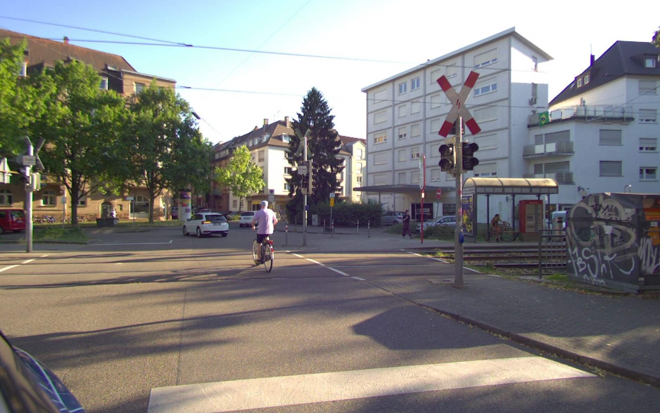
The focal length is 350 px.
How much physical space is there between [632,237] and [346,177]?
63.4 meters

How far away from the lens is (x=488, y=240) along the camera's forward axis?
1724 cm

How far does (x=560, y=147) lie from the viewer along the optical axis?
34.8 meters

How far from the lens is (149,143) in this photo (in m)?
31.2

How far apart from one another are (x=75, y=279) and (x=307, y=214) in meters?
28.0

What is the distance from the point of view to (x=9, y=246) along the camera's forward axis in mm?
14405

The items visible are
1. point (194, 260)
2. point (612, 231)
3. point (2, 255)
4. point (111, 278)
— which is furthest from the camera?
point (2, 255)

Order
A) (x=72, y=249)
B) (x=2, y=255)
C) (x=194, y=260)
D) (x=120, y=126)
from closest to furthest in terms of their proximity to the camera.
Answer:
(x=194, y=260) < (x=2, y=255) < (x=72, y=249) < (x=120, y=126)

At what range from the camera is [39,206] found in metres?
40.9

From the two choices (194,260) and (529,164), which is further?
(529,164)

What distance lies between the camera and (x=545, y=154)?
34.9m

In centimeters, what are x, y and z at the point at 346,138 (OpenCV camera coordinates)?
(358, -1433, 7606)

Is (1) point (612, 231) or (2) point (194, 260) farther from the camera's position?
(2) point (194, 260)

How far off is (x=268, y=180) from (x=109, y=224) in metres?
28.7

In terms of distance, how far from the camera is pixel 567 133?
114 feet

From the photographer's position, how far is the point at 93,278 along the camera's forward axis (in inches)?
308

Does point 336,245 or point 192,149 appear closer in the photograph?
point 336,245

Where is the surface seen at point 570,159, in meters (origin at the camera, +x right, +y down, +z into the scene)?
(23.37, -4.47, 34.42)

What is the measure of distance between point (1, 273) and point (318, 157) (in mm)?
29295

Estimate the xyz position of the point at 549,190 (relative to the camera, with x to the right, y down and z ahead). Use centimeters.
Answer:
(1000, -73, 1611)

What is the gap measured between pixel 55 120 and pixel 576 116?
153ft

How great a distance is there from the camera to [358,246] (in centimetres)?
1455

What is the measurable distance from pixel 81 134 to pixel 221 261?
29706 millimetres
